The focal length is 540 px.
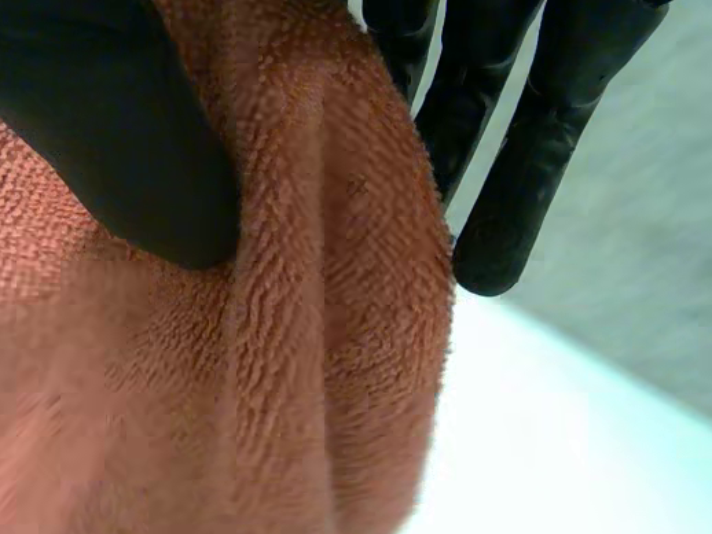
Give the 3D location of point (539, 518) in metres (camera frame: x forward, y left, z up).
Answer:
(0.395, -0.132, -0.182)

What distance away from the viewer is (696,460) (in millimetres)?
542

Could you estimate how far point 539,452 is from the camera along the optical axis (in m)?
0.446

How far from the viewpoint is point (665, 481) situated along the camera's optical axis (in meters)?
0.483

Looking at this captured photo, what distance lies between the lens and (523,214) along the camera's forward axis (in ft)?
0.399

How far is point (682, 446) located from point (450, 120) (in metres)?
0.560

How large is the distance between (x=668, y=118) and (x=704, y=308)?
8.41 inches

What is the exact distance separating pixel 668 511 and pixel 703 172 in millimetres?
358

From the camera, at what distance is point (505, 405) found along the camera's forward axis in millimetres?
481

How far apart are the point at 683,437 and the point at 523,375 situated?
0.193 meters

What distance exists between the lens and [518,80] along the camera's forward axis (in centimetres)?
64.9

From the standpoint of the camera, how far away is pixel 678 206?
61.6 centimetres

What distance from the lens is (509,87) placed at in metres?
0.657

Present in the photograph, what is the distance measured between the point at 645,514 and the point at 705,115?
411 mm

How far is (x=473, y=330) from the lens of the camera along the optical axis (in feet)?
1.892

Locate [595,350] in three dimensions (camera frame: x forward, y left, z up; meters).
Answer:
(0.678, -0.292, -0.103)

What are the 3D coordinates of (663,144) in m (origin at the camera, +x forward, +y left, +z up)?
(0.611, -0.333, 0.133)

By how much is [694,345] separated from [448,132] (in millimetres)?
628
